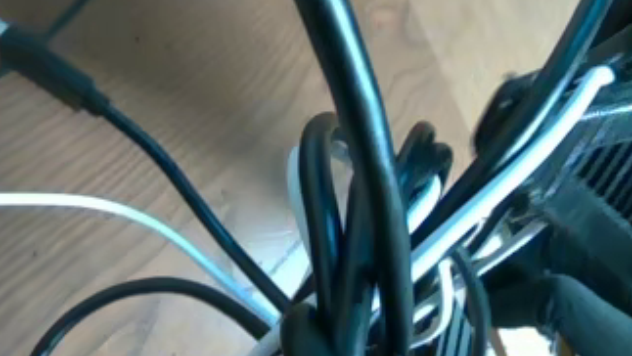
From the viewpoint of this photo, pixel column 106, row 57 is 32.1 cm away.
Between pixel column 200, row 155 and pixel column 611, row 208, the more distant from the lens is pixel column 200, row 155.
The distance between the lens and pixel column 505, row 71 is 81.3 cm.
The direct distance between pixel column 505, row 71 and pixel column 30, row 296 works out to 69.3 cm.
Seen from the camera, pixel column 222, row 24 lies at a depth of 41.9 cm.
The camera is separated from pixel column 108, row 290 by 27.7 cm.
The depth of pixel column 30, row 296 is 24.8 cm.
